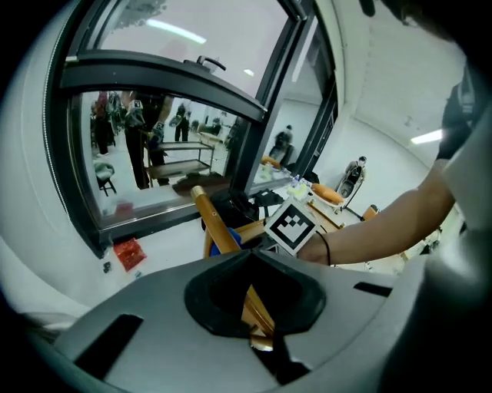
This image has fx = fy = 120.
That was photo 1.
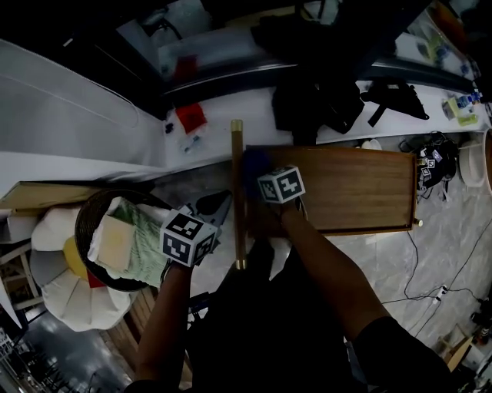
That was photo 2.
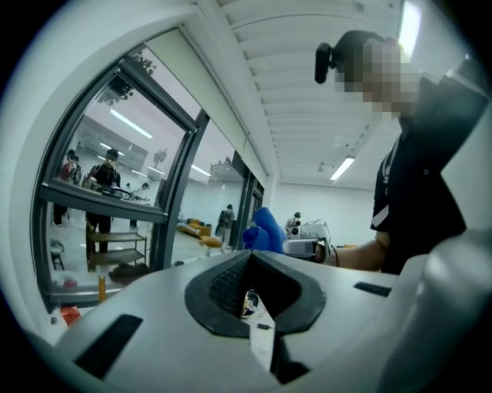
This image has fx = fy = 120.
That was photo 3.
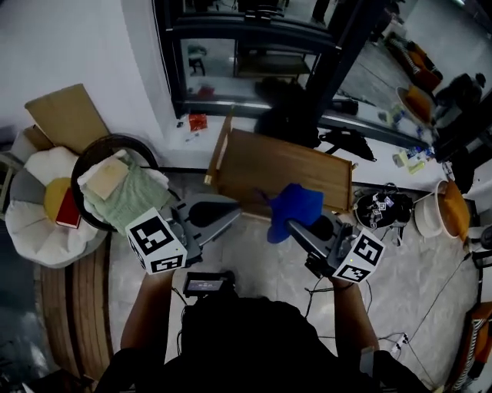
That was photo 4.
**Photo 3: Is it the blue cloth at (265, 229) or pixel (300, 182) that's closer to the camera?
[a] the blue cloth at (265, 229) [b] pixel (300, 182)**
a

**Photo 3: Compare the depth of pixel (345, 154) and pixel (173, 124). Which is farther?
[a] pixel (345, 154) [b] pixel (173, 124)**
a

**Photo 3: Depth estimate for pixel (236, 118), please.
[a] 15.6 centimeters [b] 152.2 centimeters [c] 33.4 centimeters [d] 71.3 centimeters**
b

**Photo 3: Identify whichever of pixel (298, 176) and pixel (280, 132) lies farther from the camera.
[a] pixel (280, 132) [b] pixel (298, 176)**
b

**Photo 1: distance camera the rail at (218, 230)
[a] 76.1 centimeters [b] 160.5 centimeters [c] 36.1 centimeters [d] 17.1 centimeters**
d

